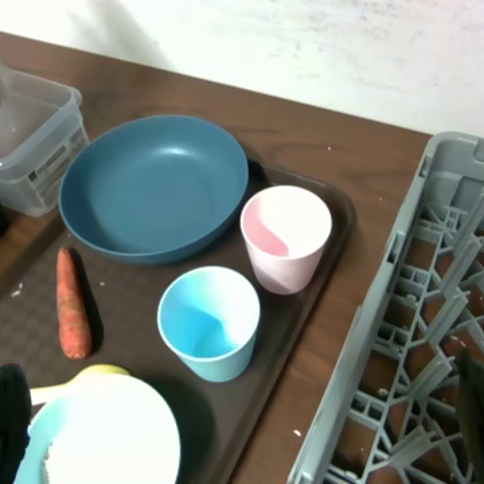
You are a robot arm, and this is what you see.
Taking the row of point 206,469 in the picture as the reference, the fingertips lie above it.
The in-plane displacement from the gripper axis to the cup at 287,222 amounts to 4.6 cm to the right and 8.0 cm down.
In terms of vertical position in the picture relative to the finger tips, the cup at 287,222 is further up.
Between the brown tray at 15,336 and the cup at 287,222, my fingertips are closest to the cup.
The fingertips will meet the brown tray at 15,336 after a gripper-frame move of 21.1 cm to the left, 18.6 cm down and 26.7 cm forward.
